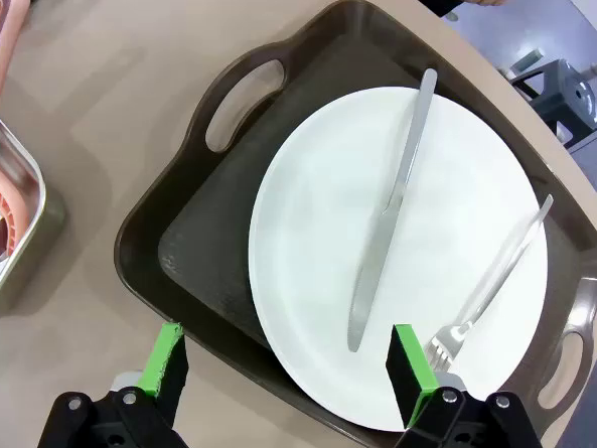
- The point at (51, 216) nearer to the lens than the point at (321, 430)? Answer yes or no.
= Yes
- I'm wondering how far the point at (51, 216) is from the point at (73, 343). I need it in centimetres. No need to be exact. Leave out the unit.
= 9
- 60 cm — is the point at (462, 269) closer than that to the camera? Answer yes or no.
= Yes
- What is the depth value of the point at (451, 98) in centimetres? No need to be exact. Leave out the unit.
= 30
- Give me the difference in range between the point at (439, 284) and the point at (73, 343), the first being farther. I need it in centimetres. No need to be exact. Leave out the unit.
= 5
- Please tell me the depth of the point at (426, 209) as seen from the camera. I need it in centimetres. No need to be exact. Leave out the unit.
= 27
